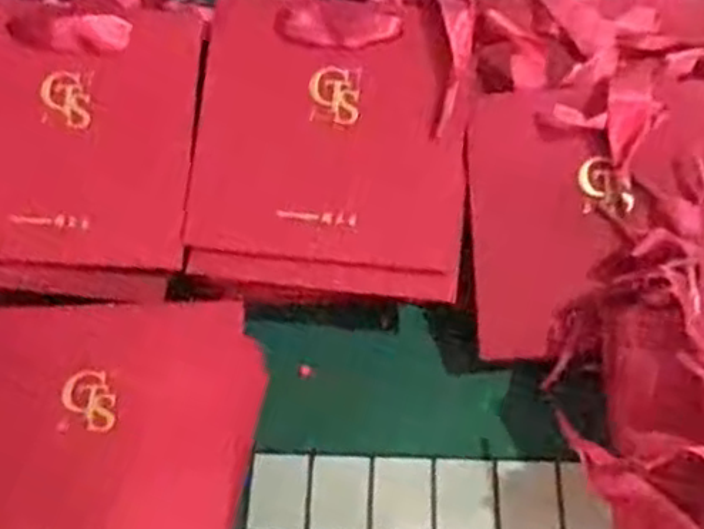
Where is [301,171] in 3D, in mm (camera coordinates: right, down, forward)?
(-26, -48, 465)

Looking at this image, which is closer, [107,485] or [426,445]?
[107,485]

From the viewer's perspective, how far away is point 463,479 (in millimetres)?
453

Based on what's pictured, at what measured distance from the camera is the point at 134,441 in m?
0.419

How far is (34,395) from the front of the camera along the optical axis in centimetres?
41.8

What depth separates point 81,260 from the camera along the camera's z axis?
1.524ft

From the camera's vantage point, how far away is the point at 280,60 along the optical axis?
0.469 m

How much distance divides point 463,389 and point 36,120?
10.43 inches

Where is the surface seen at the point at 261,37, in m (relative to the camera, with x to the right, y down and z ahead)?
(-0.048, -0.120, 0.470)

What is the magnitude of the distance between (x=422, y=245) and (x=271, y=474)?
13.9cm

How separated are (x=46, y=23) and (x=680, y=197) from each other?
1.116ft

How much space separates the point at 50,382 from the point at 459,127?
0.239 m

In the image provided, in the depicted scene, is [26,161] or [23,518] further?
[26,161]

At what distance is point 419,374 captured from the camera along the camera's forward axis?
48.4cm

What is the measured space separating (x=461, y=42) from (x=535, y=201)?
0.302 ft

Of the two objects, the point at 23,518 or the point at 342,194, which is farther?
the point at 342,194

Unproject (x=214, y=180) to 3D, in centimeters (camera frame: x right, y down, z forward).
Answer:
(-7.2, -4.4, 46.8)

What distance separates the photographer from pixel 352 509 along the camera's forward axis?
45.0cm

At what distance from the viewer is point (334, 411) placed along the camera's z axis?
478 millimetres

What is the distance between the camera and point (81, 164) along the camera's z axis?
0.469 meters

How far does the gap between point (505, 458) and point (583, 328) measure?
76 mm
